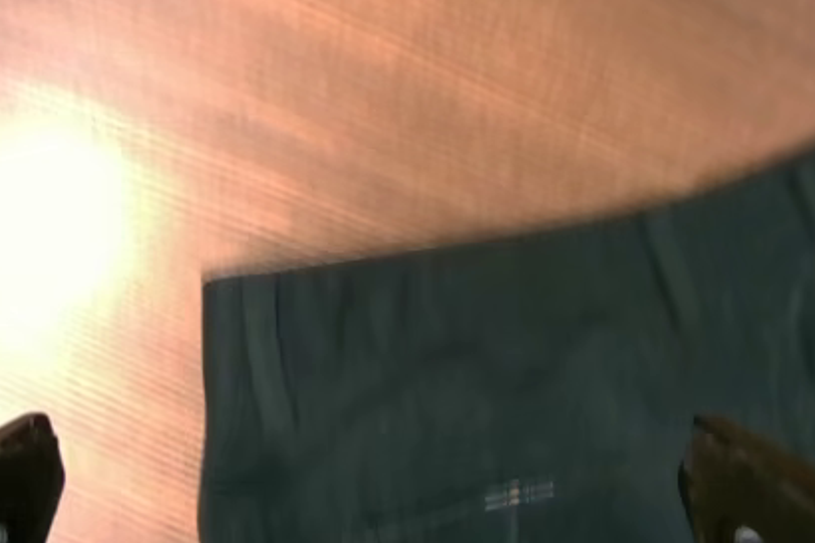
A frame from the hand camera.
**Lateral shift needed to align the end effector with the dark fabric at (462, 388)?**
3.2 centimeters to the right

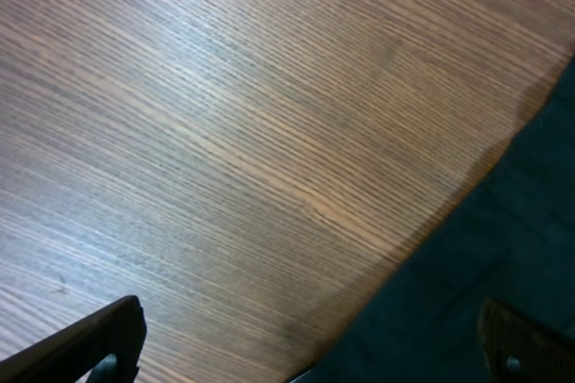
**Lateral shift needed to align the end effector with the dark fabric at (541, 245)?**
12.7 centimeters to the right

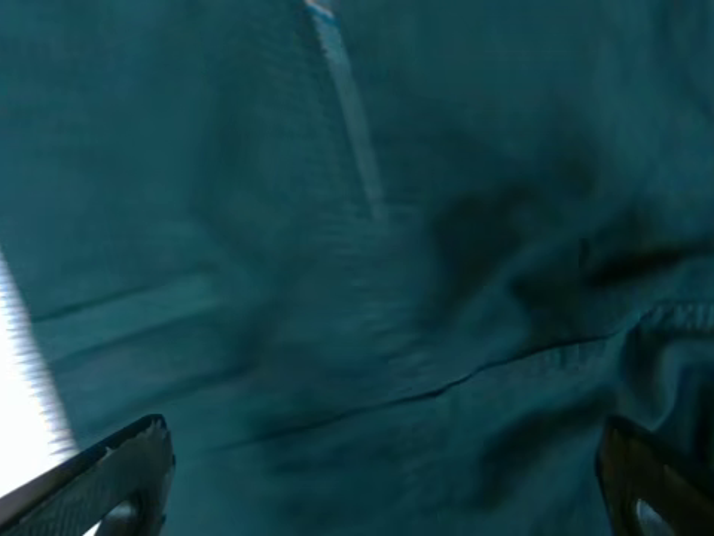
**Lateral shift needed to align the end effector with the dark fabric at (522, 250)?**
4.6 centimeters to the right

